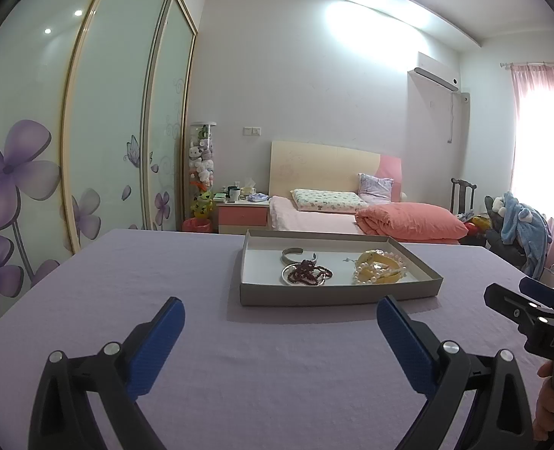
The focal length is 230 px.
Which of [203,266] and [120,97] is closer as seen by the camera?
[203,266]

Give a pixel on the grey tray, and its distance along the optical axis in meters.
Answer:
(339, 293), 0.296 meters

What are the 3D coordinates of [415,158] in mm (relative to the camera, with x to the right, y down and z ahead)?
(1691, -842, 2434)

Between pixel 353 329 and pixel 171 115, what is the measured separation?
6.860 ft

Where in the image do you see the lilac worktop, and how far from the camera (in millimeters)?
(282,386), 178 millimeters

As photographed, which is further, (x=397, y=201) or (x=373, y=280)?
(x=397, y=201)

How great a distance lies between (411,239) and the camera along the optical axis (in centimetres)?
125.5

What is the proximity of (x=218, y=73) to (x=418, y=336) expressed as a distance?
2576 mm

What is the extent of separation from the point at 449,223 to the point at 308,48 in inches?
85.90

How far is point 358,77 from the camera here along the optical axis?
2112 millimetres

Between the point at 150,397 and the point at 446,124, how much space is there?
360.3cm

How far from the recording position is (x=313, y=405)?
0.16m

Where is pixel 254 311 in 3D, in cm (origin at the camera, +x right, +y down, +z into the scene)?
(-2.9, 11.1, 28.6)

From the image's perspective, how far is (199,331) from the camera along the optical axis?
23.9 cm

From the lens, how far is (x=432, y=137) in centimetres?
237.7

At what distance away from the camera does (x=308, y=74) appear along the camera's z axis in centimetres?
207.5

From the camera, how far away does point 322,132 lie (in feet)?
7.46

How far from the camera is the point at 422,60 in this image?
1.92m

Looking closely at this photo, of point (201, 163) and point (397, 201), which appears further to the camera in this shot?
point (397, 201)
